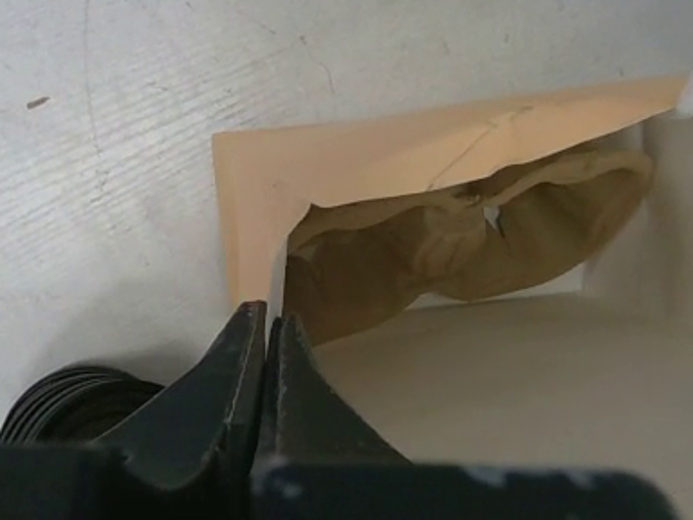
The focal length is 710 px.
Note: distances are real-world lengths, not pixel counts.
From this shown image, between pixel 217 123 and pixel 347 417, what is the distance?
31.7 cm

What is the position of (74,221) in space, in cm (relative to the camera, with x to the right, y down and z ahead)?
(-14.7, -2.1, 37.5)

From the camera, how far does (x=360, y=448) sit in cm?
7.9

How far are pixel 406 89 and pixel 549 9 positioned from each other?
95mm

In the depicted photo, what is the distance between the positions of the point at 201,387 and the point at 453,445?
18.0 centimetres

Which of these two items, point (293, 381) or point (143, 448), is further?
point (293, 381)

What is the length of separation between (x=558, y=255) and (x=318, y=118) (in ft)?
0.48

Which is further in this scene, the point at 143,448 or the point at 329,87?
the point at 329,87

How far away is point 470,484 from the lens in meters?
0.03

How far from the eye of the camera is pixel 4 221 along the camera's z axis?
1.207 feet

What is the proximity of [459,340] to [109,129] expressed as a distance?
0.21 meters

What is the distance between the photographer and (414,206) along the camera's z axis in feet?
1.14

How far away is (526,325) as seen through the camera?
0.35 m

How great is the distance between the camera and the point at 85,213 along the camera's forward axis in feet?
1.23

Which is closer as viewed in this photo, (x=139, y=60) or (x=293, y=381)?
(x=293, y=381)

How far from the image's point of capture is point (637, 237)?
1.120 ft

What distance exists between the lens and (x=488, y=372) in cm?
31.1

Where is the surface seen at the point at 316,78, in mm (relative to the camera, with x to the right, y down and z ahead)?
(-17, -100, 390)

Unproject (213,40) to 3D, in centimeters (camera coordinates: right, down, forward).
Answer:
(-7.2, -11.9, 37.8)

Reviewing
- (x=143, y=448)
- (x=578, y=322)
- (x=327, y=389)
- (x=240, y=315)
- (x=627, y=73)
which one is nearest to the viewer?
(x=143, y=448)

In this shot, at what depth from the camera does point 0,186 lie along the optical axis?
366mm

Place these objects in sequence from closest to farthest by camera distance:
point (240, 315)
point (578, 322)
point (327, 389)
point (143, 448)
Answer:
point (143, 448) → point (327, 389) → point (240, 315) → point (578, 322)

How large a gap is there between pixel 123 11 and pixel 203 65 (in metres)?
0.05
